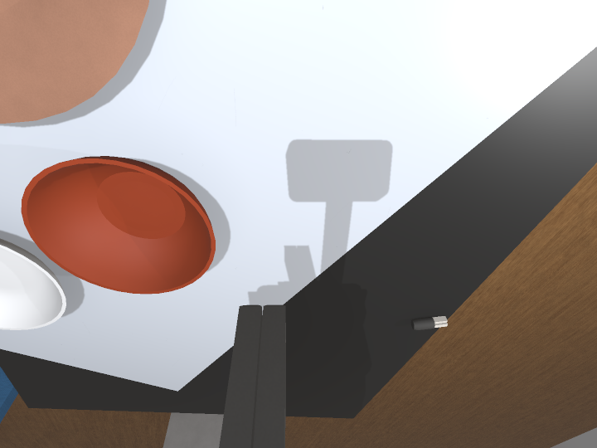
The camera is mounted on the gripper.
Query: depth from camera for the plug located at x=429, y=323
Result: The range from the camera to the plug located at x=429, y=323 is 0.358 m.
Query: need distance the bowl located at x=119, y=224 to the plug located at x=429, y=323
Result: The Euclidean distance from the bowl located at x=119, y=224 to the plug located at x=429, y=323 measures 0.336 m.
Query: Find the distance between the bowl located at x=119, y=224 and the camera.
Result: The depth at the bowl located at x=119, y=224 is 0.248 m.
